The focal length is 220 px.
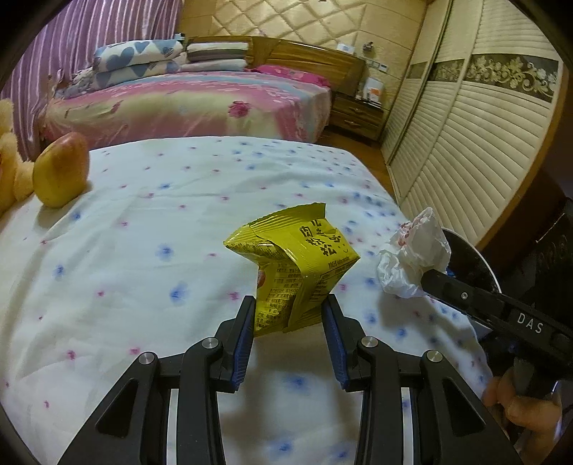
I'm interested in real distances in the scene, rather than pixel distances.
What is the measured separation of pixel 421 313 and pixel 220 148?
1.059 feet

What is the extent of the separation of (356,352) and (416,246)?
3.99 inches

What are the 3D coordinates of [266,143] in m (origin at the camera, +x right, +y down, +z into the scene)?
(-0.038, -0.166, 0.329)

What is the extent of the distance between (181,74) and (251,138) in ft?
4.364

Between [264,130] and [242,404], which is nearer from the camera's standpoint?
[242,404]

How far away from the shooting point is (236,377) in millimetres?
65

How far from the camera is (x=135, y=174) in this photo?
8.55 inches

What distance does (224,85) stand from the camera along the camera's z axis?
0.644 m

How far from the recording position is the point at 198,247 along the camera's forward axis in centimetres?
16.9

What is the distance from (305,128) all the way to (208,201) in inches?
31.56

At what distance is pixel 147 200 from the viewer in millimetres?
193

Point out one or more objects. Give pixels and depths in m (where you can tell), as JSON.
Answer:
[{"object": "crumpled yellow snack wrapper", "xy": [297, 264], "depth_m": 0.095}, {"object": "pink cover", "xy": [186, 104], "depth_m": 0.517}, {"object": "flowered white bedspread", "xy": [143, 250], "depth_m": 0.153}, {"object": "bin", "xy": [469, 260], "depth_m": 0.320}, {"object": "louvred wardrobe", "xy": [476, 136]}, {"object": "apple-like fruit", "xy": [60, 175]}]

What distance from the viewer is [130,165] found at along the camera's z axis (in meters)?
0.229

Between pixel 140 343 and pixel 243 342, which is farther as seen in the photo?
pixel 140 343

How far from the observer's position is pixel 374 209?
263 millimetres

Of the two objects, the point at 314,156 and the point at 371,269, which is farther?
the point at 314,156

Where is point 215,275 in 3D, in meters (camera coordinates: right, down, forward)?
(-0.054, 0.022, 0.156)

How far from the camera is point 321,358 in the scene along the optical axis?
5.13 inches
